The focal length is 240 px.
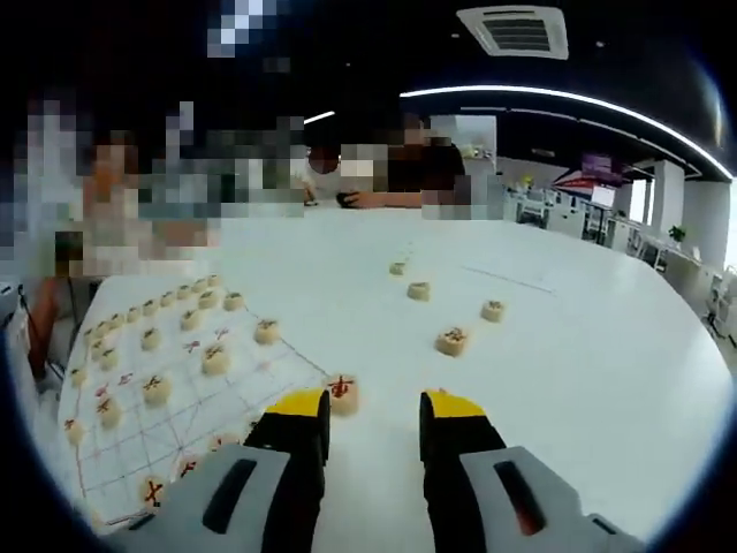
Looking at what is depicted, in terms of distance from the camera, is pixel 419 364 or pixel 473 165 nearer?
pixel 419 364

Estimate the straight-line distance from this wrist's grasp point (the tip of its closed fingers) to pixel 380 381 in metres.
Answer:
0.039

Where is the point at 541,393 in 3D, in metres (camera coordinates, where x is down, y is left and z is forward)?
(0.085, -0.125, 0.133)

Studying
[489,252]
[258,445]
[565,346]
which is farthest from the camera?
[489,252]

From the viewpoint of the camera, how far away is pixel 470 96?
3440 mm

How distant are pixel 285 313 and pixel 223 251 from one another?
0.339 metres

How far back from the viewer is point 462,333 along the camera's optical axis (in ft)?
0.635

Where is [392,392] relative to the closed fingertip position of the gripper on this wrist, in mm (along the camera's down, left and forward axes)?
(22, -2, 25)

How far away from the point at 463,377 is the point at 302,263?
0.307 metres

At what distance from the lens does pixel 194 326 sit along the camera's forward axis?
208 mm

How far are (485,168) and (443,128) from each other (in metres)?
1.115

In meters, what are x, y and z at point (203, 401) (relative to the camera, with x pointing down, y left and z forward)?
(0.089, 0.123, 0.127)

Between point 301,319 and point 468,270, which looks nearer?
point 301,319

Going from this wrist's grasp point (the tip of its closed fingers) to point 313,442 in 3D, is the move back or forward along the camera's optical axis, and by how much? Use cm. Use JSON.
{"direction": "back", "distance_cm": 6.5}

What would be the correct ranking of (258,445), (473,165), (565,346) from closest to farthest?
(258,445) → (565,346) → (473,165)

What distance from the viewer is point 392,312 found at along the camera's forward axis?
24.8 centimetres

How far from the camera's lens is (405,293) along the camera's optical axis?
28.7cm

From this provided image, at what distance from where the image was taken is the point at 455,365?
0.567 feet

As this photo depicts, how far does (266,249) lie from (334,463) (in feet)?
1.466

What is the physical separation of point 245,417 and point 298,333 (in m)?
0.099

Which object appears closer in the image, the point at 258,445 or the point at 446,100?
the point at 258,445

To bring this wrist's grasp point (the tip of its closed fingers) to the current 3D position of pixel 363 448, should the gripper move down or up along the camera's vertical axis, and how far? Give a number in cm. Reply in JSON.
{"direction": "down", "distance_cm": 4.0}

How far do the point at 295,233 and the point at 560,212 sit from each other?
2.939 m

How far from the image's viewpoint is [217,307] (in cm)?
25.1

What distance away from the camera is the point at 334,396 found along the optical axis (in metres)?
0.135

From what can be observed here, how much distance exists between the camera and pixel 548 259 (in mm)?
409

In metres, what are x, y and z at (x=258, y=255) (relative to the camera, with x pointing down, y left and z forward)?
(-0.045, 0.222, 0.432)
